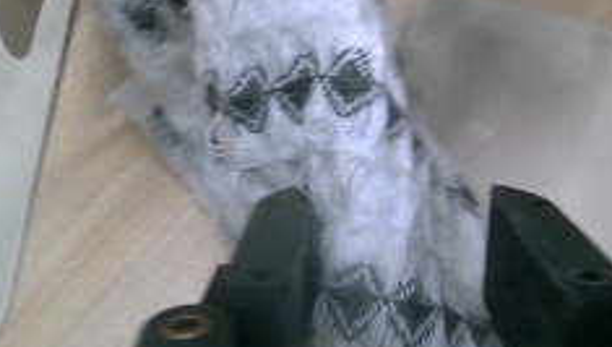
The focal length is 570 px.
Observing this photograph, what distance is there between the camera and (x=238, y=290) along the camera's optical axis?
0.072 m

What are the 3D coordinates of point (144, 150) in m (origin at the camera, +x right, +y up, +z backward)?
(-0.043, 0.006, -0.156)

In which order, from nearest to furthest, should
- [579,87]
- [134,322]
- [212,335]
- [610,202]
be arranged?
[212,335], [134,322], [610,202], [579,87]

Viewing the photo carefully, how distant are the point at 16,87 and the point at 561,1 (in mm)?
181

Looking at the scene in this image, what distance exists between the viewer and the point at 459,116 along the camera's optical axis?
0.561 feet

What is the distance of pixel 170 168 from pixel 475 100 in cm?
9.4

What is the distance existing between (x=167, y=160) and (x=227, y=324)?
93 mm

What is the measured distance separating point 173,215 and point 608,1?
0.172 m

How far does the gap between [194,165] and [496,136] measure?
0.089 m

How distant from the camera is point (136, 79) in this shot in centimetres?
16.3

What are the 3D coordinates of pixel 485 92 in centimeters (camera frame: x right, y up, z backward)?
(5.7, 2.5, -17.6)

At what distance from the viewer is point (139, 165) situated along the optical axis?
0.506ft

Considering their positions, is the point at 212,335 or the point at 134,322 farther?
the point at 134,322

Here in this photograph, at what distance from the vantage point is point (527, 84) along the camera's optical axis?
0.179 m

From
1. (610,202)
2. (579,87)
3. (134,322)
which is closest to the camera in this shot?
(134,322)

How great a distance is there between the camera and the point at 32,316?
133 millimetres

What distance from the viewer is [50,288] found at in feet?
0.448

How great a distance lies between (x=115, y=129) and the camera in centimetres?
16.0

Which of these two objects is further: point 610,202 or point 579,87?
point 579,87

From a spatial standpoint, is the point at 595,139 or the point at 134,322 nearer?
the point at 134,322

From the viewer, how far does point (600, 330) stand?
0.067m

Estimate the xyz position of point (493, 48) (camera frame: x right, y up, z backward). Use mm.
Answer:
(63, 42, -186)

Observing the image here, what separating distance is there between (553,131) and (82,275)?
139 mm
